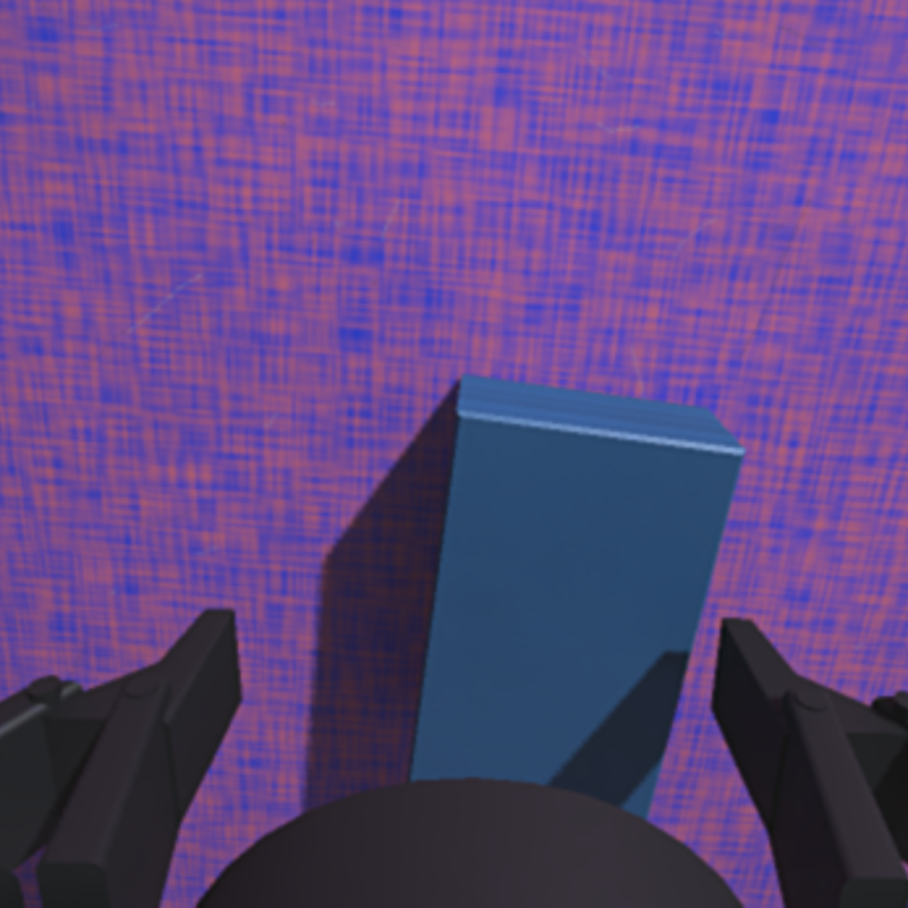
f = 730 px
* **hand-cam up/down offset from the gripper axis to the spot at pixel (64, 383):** 4.6 cm up
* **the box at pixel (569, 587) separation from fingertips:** 2.3 cm
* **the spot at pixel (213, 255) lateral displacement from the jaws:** 5.6 cm to the left
